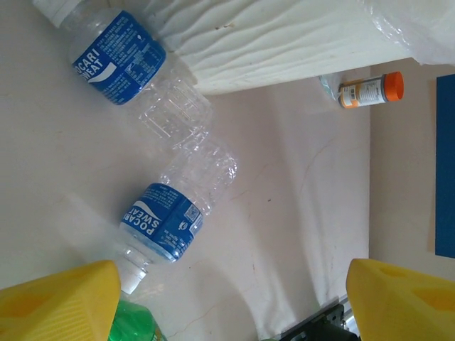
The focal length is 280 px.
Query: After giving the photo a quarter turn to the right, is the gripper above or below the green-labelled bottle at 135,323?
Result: Below.
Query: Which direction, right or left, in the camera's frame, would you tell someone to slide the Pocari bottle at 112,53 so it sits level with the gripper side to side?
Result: Right.
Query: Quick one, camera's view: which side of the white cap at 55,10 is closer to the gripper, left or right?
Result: Right.
